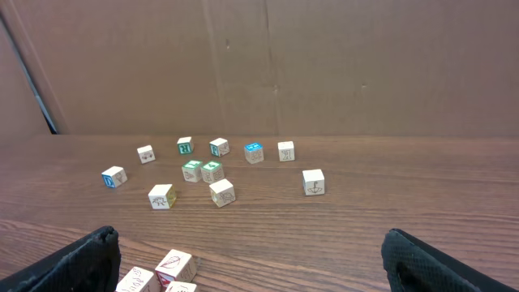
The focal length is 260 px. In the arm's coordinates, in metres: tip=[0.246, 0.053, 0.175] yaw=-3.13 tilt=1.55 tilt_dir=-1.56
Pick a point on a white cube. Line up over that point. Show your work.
White cube: pixel (312, 175)
Going straight down, the gripper lands: below the image
Gap right in the image ≈ 0.069 m
Gap up in the image ≈ 0.290 m
Image right, in the arm's axes = (cos(yaw), sin(yaw)) = (cos(-3.13), sin(-3.13)) = (-1.000, -0.012)
Image up, in the arm's axes = (-sin(yaw), cos(yaw)) = (0.012, -1.000)
Move = gap right × image right + gap up × image up = 0.069 × (-1.000, -0.012) + 0.290 × (0.012, -1.000) = (-0.066, -0.291) m
New position = tip + move = (0.246, 0.053) + (-0.066, -0.291) = (0.180, -0.238) m
Length of the move = √((-0.066)² + (-0.291)²) = 0.298 m
Lined up before the move (within 0.02 m)? 0.298 ≥ 0.02, so no
